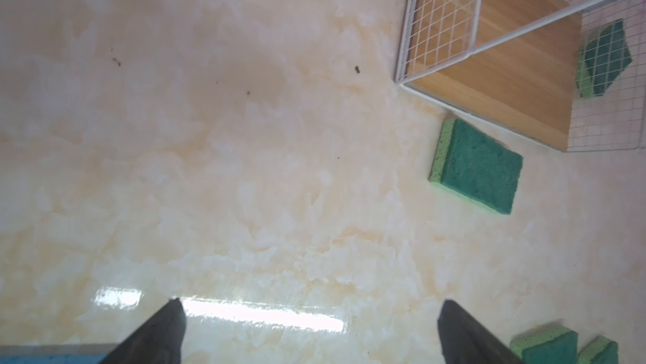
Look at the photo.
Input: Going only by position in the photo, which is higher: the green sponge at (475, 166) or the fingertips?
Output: The green sponge at (475, 166).
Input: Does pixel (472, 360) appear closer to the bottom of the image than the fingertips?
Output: Yes.
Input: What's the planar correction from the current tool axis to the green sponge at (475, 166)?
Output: Right 180 millimeters, down 46 millimeters.
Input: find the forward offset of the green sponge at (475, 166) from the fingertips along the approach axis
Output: About 194 millimeters.
